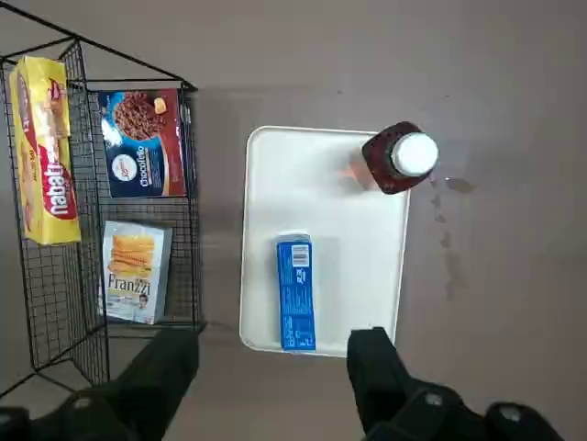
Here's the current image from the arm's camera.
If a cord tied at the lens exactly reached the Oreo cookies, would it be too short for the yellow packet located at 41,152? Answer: no
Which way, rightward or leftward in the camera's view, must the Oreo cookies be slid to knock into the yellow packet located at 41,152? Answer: leftward
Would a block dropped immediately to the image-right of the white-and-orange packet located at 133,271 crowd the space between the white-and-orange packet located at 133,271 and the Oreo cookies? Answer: yes
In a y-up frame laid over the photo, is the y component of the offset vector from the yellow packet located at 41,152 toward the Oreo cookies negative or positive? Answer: negative
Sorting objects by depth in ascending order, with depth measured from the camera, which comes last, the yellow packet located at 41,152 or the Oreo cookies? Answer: the Oreo cookies
